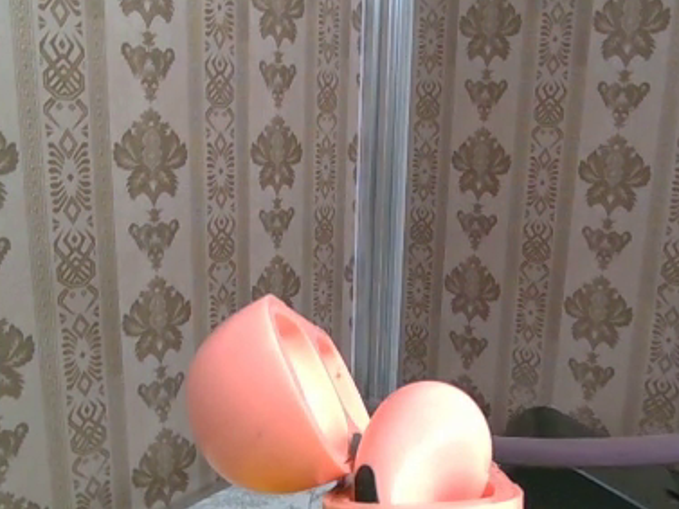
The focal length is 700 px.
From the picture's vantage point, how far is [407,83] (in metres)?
0.769

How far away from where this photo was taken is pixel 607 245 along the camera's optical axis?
652mm

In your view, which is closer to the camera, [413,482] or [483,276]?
[413,482]

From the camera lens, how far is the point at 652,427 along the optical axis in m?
0.642

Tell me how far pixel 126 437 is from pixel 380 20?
48.4cm

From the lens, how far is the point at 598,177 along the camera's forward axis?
2.134ft

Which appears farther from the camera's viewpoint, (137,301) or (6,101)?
(137,301)

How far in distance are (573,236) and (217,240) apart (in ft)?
1.113

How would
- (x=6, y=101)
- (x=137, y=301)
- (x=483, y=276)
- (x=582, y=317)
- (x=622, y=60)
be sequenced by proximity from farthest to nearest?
(x=483, y=276) > (x=582, y=317) > (x=622, y=60) > (x=137, y=301) > (x=6, y=101)

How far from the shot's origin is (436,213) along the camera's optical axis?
770mm

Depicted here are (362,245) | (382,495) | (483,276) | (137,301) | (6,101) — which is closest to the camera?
(382,495)

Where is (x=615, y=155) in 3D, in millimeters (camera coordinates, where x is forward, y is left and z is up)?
(638, -257, 93)

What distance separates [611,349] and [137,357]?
437 millimetres

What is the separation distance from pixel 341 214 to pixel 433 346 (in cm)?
18.2

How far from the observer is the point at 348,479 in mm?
77

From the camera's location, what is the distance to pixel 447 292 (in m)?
0.773

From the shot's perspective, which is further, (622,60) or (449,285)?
(449,285)

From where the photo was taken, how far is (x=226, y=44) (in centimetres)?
62.5

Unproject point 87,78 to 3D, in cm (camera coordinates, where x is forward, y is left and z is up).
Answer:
(53.1, 17.9, 12.6)

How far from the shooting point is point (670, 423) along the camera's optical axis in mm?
631

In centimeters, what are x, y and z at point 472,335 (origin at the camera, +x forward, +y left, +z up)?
(76.0, -14.7, -8.9)

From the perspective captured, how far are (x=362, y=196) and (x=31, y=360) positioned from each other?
0.393 metres

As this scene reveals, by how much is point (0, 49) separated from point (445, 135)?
0.426 m
